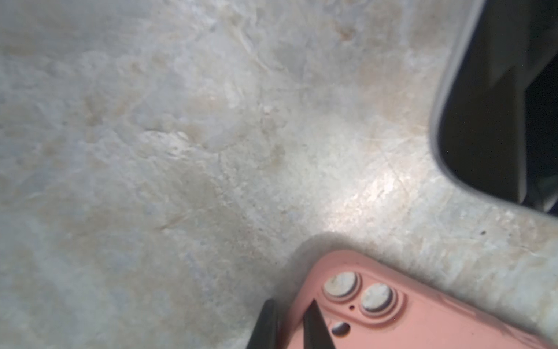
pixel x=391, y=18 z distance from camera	77 mm.
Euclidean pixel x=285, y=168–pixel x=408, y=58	54 mm.
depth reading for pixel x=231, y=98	79 mm.
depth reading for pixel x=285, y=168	85 mm.
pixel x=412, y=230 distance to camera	96 mm.
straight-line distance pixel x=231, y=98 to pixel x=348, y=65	40 mm.
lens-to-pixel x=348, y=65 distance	79 mm.
